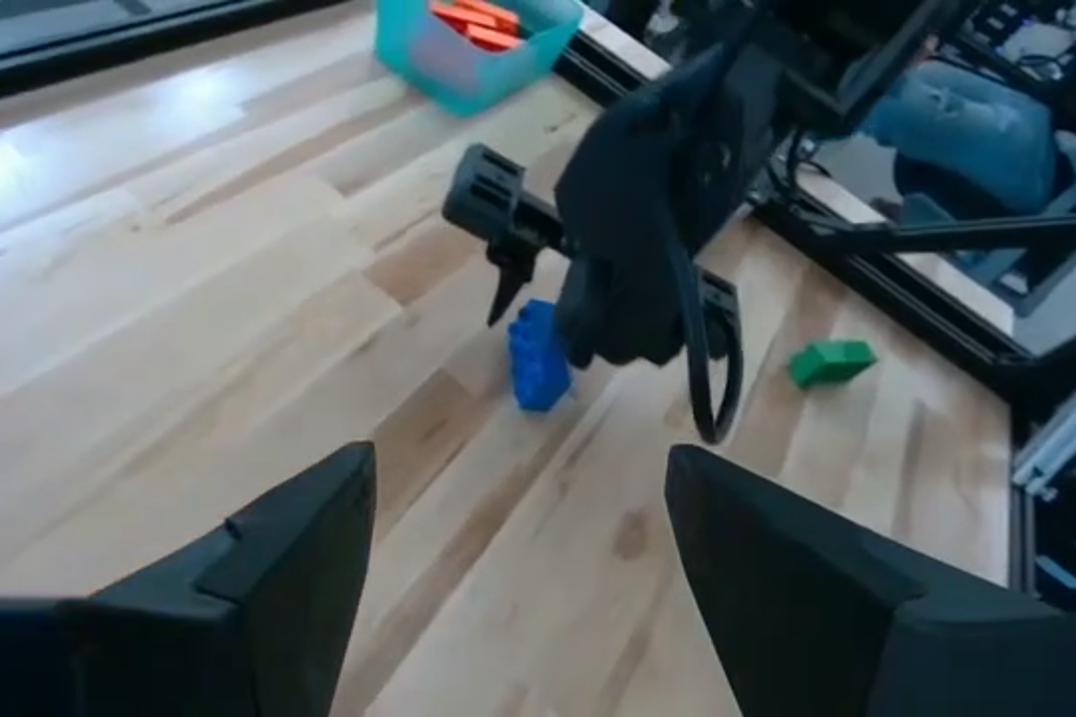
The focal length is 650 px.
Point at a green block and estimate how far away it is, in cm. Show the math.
Pixel: (831, 361)
Endpoints: (791, 368), (873, 356)
Size in pixels = sqrt((873 - 791)^2 + (368 - 356)^2) = 83 px
Physical size ≈ 6.5 cm
Depth = focal length * physical size / size in pixels = 650 * 6.5 / 83 = 50.9 cm
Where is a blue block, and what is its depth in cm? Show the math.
Pixel: (538, 365)
Endpoints: (532, 299), (545, 410)
Size in pixels = sqrt((545 - 532)^2 + (410 - 299)^2) = 112 px
Physical size ≈ 7.1 cm
Depth = focal length * physical size / size in pixels = 650 * 7.1 / 112 = 41.2 cm
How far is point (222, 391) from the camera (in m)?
0.340
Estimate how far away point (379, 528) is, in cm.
32.6
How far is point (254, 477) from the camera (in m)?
0.320
